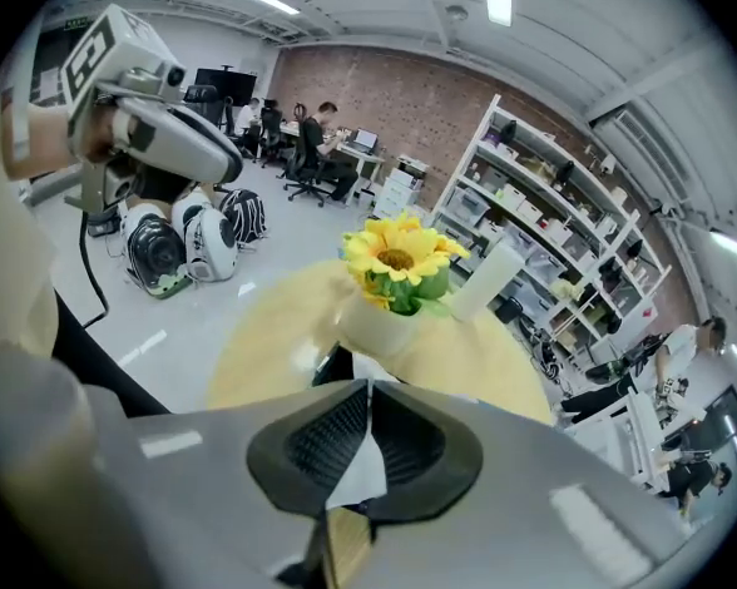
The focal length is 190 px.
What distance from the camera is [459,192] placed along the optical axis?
1.786 m

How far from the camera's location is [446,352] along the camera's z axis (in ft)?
1.008

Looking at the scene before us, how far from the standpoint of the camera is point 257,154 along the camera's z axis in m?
2.985

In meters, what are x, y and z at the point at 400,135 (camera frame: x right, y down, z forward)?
(0.463, -2.330, 2.267)

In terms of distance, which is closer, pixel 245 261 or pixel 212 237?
pixel 212 237

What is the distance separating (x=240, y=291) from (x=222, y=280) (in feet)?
0.494

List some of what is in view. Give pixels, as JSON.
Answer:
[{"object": "white paper", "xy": [359, 459]}]

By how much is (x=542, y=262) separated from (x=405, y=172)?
199.8 centimetres

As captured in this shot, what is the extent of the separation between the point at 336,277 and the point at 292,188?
280.2 centimetres

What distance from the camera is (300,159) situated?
1862mm

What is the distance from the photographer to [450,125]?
6.228 ft

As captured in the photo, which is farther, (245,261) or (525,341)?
(525,341)

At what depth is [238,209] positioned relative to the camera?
3.542 feet

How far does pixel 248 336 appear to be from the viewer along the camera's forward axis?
0.212 m

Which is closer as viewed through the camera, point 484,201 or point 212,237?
point 212,237

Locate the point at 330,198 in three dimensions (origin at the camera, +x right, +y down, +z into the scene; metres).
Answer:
(-0.565, -1.405, 2.572)

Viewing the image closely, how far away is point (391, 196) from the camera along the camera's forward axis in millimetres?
2307

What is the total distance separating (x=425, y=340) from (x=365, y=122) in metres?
3.490
